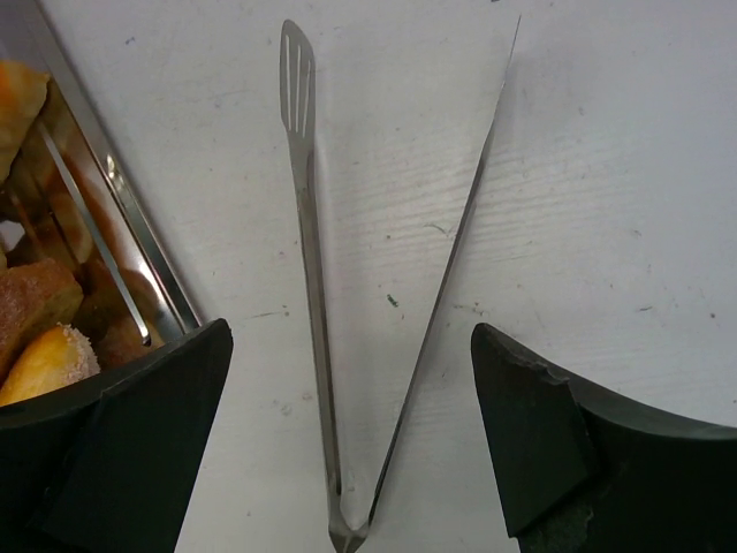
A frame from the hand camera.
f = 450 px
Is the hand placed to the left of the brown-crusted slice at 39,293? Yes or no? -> No
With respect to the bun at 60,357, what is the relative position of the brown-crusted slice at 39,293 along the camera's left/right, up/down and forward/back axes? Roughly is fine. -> 1 cm left, 4 cm up, 0 cm forward
